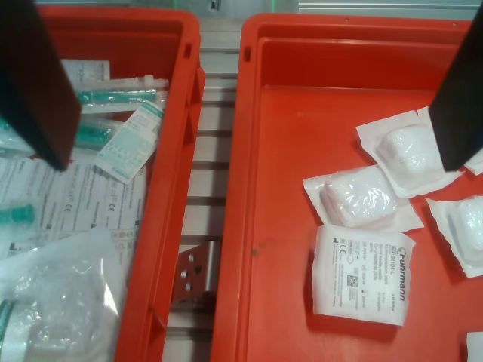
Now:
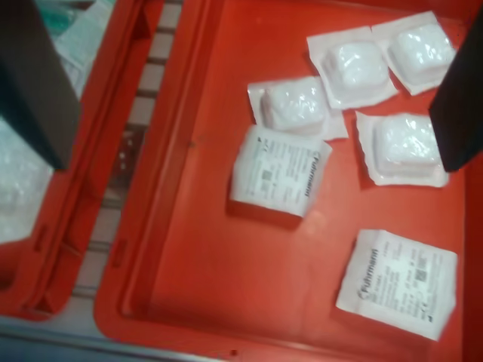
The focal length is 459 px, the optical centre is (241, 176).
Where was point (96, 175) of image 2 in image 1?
[160, 301]
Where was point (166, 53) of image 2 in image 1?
[211, 156]
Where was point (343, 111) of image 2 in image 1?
[410, 199]
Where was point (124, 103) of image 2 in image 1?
[178, 215]
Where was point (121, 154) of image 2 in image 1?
[183, 273]
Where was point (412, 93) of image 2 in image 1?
[476, 173]
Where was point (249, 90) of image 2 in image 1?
[306, 186]
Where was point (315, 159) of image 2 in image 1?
[401, 256]
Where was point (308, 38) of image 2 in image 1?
[357, 127]
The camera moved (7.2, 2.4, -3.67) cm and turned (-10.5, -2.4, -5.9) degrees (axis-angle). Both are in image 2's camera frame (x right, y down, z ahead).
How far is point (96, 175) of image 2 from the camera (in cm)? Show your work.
Match in image 1: (160, 301)
Lens distortion: small
With the camera's turn undone = (160, 301) rotated by (10.5, 2.4, 5.9) degrees = (174, 206)
Parallax in x = 174 - 96 = 78 px
Pixels from centre = 174 - 241 = -67 px
Depth = (focal length * move right - pixels from centre * move ahead) / parallax = (459 * 7.2 - (-67) * (-3.67)) / 78 = (3304.8 - 245.89) / 78 = 3058.91 / 78 = 39.2 cm
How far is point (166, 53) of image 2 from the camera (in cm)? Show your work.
Match in image 1: (211, 156)
Lens distortion: small
With the camera's turn undone = (211, 156) rotated by (10.5, 2.4, 5.9) degrees = (236, 68)
Parallax in x = 236 - 166 = 70 px
Pixels from centre = 236 - 241 = -5 px
Depth = (focal length * move right - pixels from centre * move ahead) / parallax = (459 * 7.2 - (-5) * (-3.67)) / 70 = (3304.8 - 18.35) / 70 = 3286.45 / 70 = 46.9 cm
